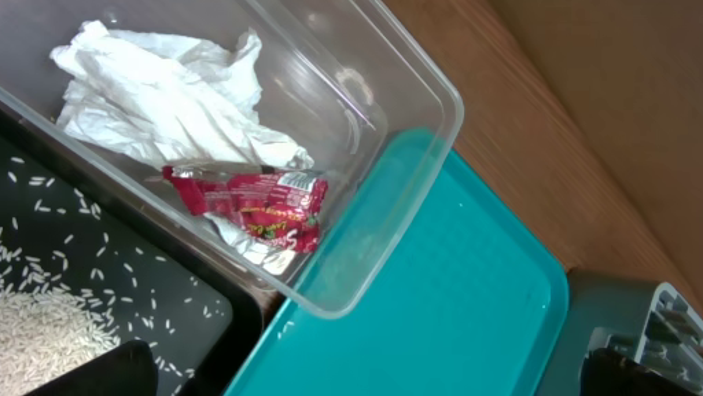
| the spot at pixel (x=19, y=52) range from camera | 28 centimeters |
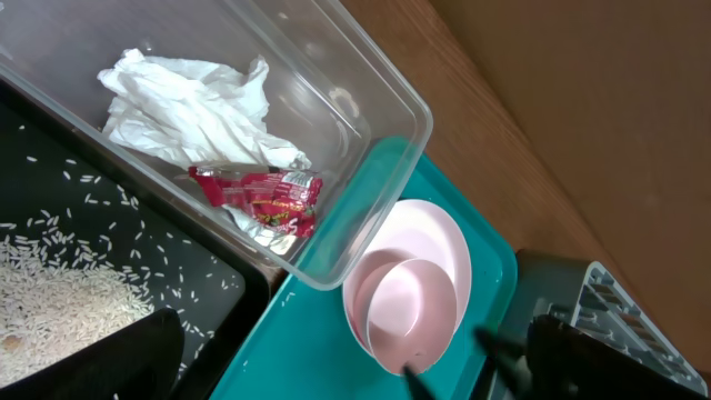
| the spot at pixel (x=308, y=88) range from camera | 37 centimeters |
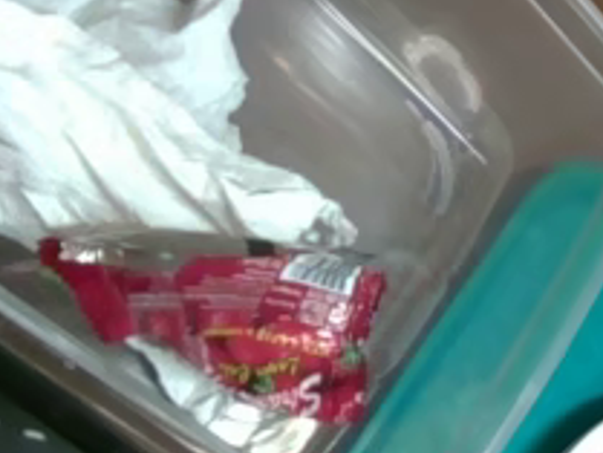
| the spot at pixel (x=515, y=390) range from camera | 28 centimeters |
